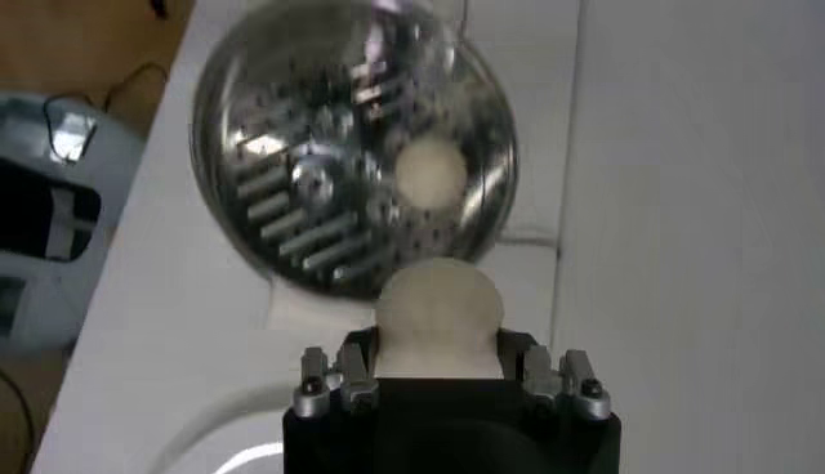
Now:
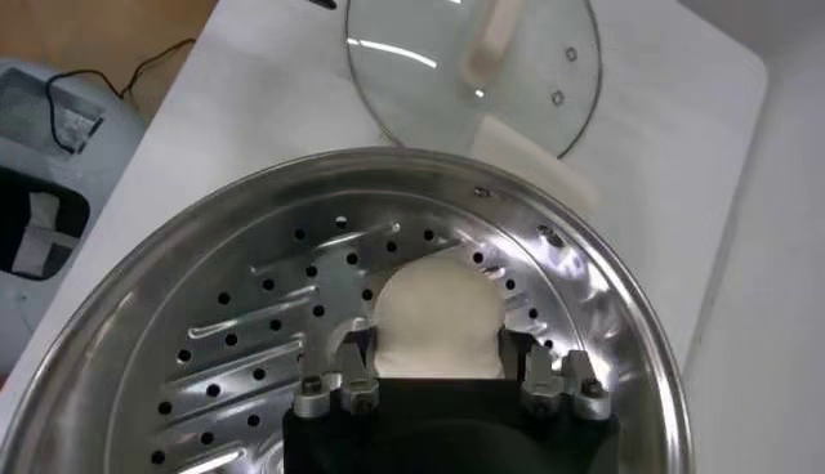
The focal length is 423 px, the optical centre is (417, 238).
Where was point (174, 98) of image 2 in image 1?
[187, 44]
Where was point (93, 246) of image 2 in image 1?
[153, 142]
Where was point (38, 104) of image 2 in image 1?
[36, 124]
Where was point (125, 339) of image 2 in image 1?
[219, 104]
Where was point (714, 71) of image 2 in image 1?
out of view
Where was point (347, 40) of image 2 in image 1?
out of view
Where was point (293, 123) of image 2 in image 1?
hidden
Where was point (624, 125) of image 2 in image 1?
[489, 27]
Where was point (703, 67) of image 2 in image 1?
out of view
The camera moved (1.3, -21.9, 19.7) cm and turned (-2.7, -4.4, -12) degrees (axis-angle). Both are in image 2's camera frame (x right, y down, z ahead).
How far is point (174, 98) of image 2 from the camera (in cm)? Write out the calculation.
Same point in image 1: (187, 44)
Lens distortion: small
Without the rotation = (187, 44) rotated by (2.7, 4.4, 12) degrees = (268, -14)
Parallax in y = -14 − 98 = -112 px
Pixels from centre = -14 − 238 = -252 px
Depth = (focal length × move down − pixels from centre × move ahead) / parallax = (423 × (-21.9) − (-252) × 19.7) / (-112) = (-9263.7 − (-4964.4)) / (-112) = -4299.3 / (-112) = 38.4 cm
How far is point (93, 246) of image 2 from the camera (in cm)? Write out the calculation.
Same point in image 1: (153, 142)
Lens distortion: small
Without the rotation = (153, 142) rotated by (2.7, 4.4, 12) degrees = (219, 77)
Parallax in y = 77 − 246 = -169 px
Pixels from centre = 77 − 238 = -161 px
Depth = (focal length × move down − pixels from centre × move ahead) / parallax = (423 × (-21.9) − (-161) × 19.7) / (-169) = (-9263.7 − (-3171.7)) / (-169) = -6092 / (-169) = 36.0 cm
